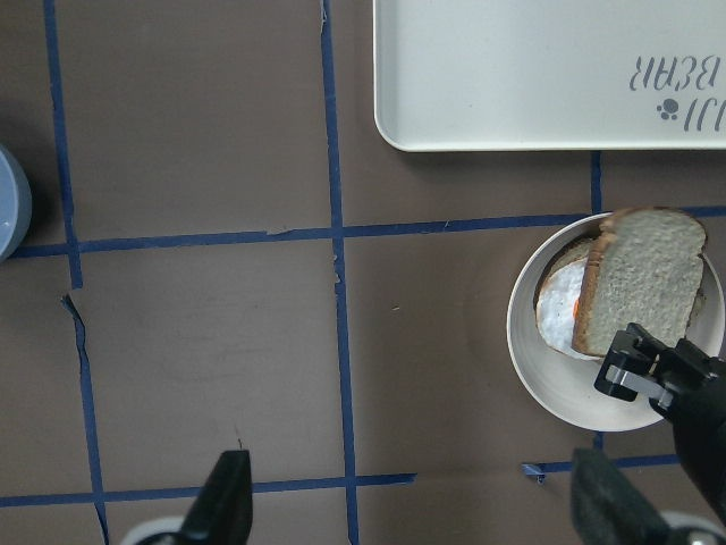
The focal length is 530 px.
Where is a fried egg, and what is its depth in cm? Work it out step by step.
Pixel: (558, 300)
Edges: (559, 269), (567, 354)
Span in the image = √((567 − 559)² + (354 − 269)²) = 85 px
Real span ≈ 7.6 cm
Depth = focal length × real span ÷ span in the image = 530 × 7.6 ÷ 85 = 47.4 cm
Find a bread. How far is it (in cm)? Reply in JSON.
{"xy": [643, 269], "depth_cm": 45.0}
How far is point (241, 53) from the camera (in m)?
0.468
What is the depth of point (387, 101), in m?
0.472
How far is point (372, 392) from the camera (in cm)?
49.9
